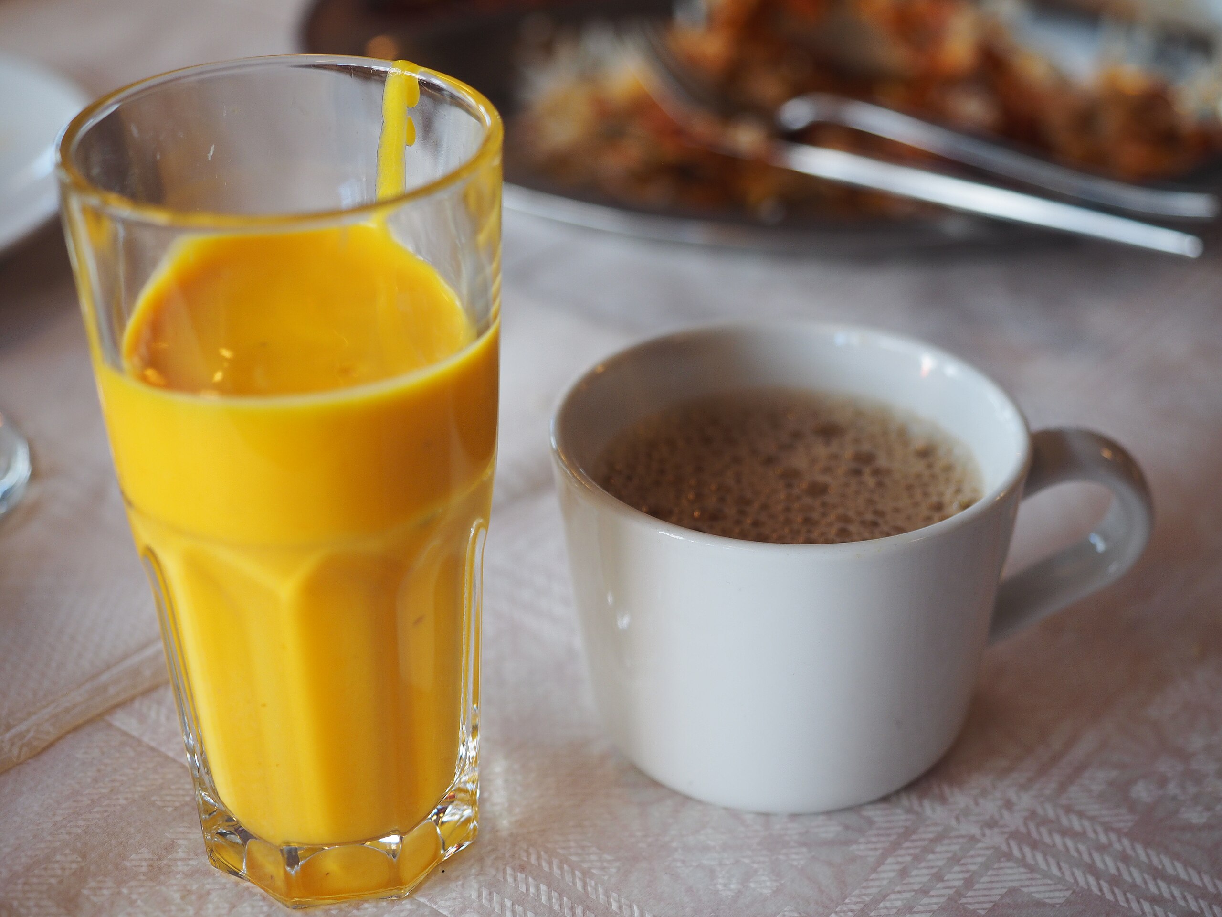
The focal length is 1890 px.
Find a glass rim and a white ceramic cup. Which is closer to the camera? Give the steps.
Glass rim: pixel (268, 219), depth ≈ 28.1 cm
White ceramic cup: pixel (815, 612), depth ≈ 33.0 cm
Depths: 28.1 < 33.0
Closer: glass rim
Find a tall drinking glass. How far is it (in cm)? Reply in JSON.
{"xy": [303, 442], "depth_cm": 29.8}
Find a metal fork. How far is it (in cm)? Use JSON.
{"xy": [879, 171], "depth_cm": 54.9}
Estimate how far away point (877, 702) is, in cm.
34.5
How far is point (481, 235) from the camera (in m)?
0.306
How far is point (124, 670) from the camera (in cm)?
39.1
